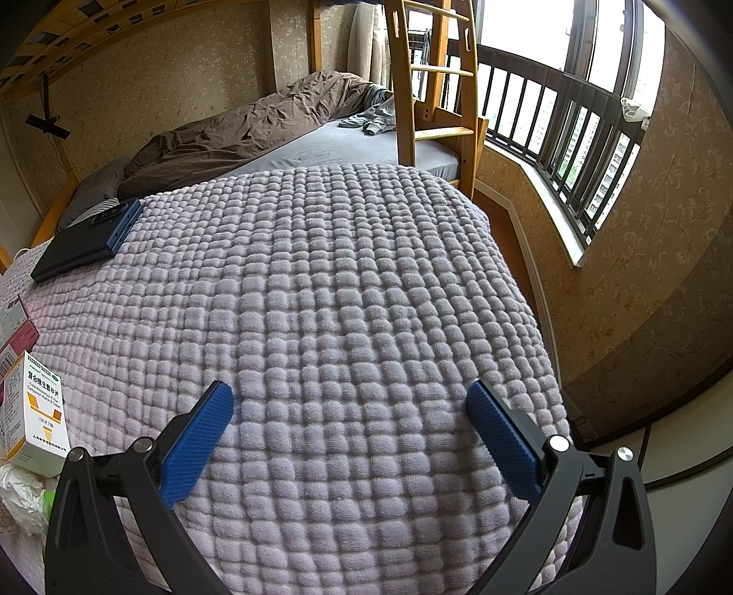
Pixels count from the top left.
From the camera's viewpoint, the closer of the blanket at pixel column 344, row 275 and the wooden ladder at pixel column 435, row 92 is the blanket.
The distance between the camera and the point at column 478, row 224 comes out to 17 cm.
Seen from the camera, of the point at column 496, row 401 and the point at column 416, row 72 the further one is the point at column 416, row 72.
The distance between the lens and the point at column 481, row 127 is 94 cm.
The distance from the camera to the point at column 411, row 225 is 17 cm.
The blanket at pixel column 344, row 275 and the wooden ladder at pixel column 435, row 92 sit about 139 cm from each other.
